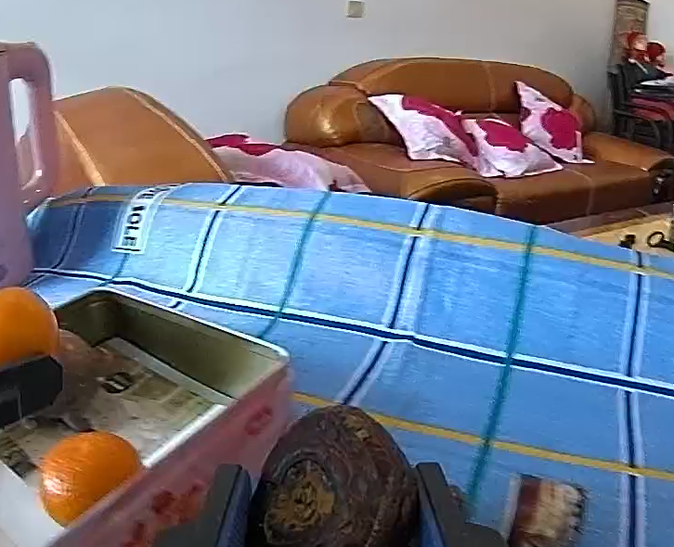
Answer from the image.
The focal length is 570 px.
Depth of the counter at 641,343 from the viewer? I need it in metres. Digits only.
0.321

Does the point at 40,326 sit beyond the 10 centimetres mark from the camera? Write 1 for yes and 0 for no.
1

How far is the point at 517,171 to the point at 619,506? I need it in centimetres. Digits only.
233.1

